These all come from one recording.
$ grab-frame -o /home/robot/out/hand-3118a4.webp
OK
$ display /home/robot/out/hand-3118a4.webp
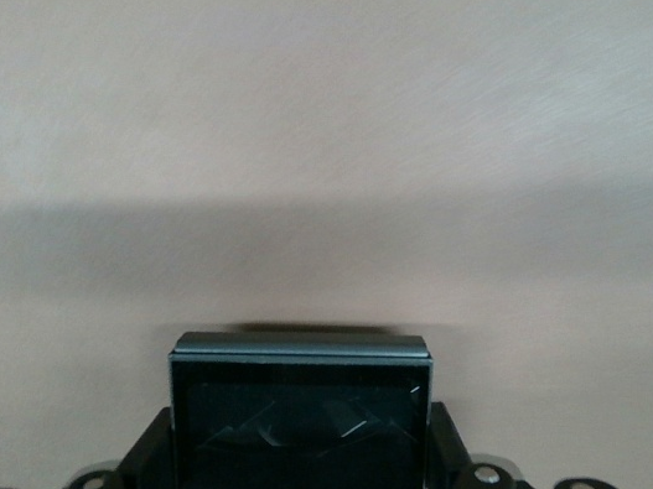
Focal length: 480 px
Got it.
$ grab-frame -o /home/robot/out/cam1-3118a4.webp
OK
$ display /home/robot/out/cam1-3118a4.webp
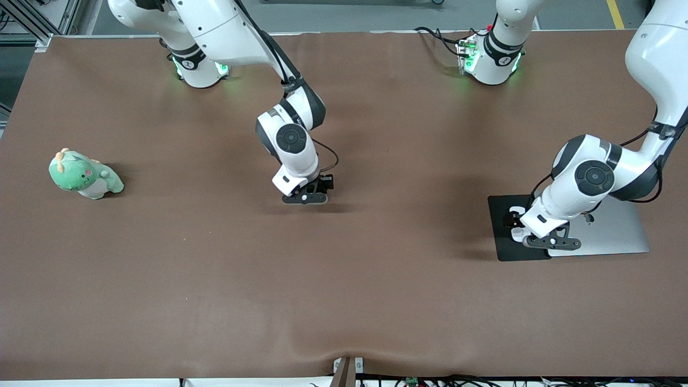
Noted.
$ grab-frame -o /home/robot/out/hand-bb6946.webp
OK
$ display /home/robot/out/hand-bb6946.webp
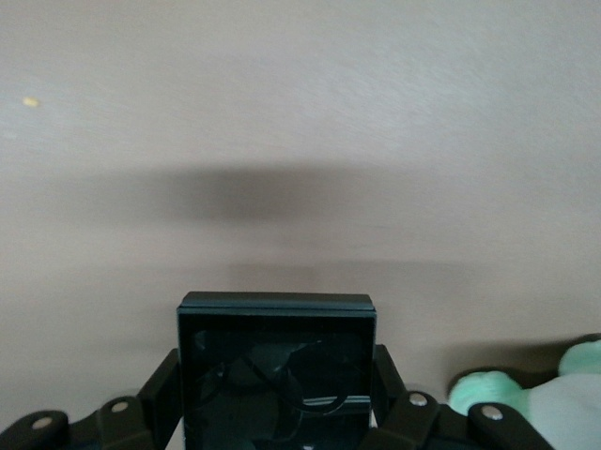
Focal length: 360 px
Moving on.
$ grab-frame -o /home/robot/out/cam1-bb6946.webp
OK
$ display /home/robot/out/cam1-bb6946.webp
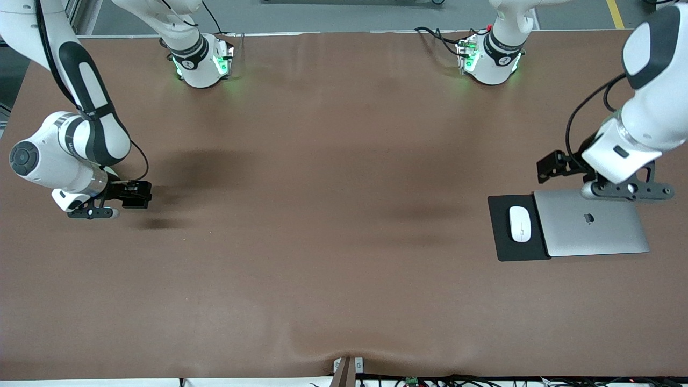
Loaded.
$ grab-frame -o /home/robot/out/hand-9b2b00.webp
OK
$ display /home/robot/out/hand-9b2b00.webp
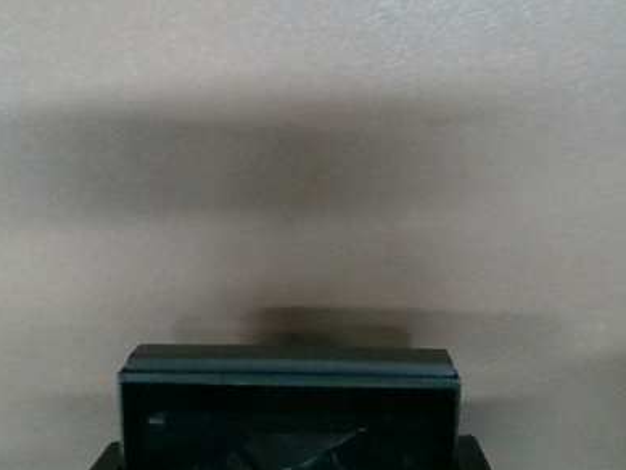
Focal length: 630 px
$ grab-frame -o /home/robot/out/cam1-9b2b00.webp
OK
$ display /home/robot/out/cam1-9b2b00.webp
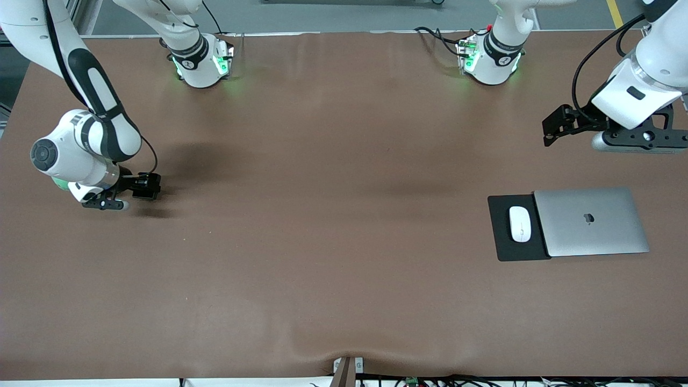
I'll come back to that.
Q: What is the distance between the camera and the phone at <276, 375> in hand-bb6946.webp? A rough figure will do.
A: About 0.13 m
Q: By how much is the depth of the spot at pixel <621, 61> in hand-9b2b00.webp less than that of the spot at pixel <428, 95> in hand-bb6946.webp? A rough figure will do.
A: 0.04 m
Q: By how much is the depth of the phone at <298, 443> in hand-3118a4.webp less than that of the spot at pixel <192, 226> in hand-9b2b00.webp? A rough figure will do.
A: 0.02 m
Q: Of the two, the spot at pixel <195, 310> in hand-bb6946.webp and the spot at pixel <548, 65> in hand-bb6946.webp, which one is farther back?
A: The spot at pixel <548, 65> in hand-bb6946.webp
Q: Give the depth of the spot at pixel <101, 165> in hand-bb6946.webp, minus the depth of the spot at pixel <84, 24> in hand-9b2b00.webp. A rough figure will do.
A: 0.05 m
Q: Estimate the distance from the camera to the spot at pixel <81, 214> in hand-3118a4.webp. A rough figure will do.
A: About 0.15 m
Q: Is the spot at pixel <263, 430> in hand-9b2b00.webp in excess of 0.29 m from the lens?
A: Nope
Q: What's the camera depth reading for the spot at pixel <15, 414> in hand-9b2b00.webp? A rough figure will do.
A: About 0.18 m
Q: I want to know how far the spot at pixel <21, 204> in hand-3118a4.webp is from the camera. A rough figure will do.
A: About 0.15 m
